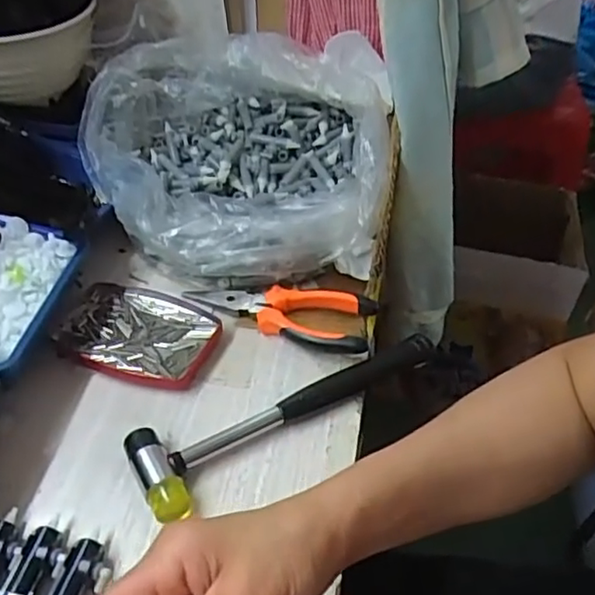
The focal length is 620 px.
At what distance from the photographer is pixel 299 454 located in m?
0.421

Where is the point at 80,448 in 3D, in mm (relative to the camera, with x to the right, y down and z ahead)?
(-150, 104, 429)

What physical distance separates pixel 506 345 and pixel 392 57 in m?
0.727

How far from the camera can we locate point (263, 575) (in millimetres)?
245

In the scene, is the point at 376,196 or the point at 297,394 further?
the point at 376,196

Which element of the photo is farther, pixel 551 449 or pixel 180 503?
pixel 180 503

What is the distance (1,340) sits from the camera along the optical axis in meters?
0.436

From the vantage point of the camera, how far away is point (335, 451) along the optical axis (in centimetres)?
42.4

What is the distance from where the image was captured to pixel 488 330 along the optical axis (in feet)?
3.520

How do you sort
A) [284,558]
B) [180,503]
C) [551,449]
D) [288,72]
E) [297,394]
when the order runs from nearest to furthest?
1. [284,558]
2. [551,449]
3. [180,503]
4. [297,394]
5. [288,72]

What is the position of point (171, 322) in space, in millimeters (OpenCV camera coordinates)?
(-102, 20, 505)

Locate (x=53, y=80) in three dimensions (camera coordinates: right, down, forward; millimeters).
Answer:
(-227, -202, 578)

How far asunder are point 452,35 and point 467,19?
1.6cm

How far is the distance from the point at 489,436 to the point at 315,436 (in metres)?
0.132

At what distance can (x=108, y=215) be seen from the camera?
0.546 metres

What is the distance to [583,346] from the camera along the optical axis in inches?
14.72

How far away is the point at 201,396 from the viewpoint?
0.455 meters

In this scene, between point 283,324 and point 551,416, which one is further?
point 283,324

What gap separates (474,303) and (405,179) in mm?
530

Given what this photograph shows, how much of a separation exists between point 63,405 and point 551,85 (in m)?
1.082

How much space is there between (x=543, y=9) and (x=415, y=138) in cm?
69.4

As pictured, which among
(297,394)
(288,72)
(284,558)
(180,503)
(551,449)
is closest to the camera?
(284,558)

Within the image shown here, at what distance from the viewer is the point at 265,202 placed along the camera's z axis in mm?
529
